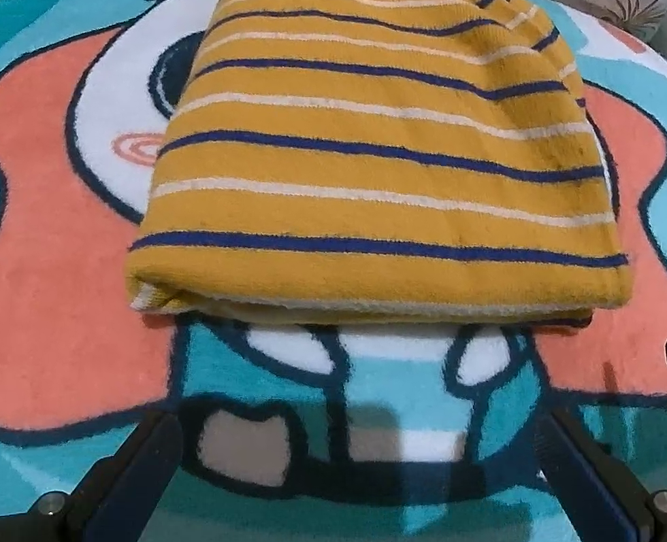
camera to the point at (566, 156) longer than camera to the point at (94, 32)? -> no
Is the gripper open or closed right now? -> It's open.
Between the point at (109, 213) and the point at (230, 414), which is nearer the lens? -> point at (230, 414)
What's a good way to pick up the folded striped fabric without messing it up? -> Pinch several layers together at the folded edge and lift slowly so it doesn't unfold.
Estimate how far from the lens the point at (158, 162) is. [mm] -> 150
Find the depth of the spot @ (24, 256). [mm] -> 169
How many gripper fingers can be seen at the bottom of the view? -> Two.
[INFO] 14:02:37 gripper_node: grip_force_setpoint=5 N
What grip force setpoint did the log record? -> The log recorded a grip force setpoint of 5 N.
